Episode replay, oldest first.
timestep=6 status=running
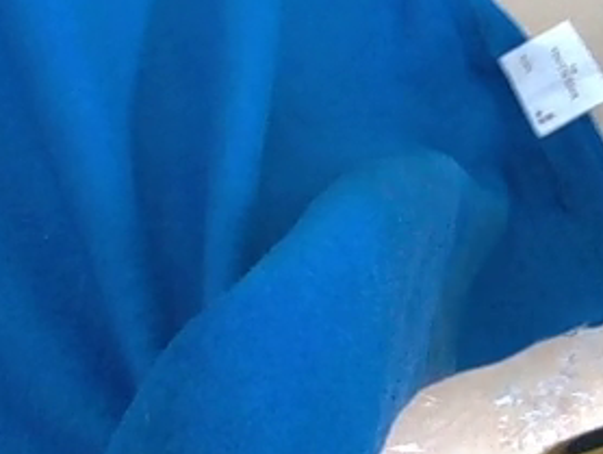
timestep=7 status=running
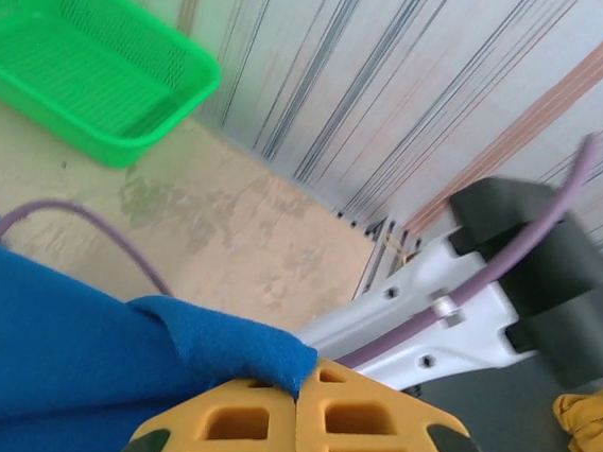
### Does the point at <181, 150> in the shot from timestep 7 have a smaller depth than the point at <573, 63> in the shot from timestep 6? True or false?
False

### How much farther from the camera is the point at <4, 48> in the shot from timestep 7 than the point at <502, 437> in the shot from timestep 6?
0.307 m

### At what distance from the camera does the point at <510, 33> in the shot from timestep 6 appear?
0.329 m

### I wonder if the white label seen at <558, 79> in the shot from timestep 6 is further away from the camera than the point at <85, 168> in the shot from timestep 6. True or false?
True

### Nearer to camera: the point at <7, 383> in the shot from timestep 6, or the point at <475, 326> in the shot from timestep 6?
The point at <7, 383> in the shot from timestep 6

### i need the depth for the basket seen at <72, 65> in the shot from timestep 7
0.654 m

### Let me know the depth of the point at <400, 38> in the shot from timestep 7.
0.567 m

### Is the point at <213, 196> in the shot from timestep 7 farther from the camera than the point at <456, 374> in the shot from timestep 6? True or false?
True

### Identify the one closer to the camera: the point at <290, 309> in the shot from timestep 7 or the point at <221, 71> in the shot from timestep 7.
The point at <290, 309> in the shot from timestep 7

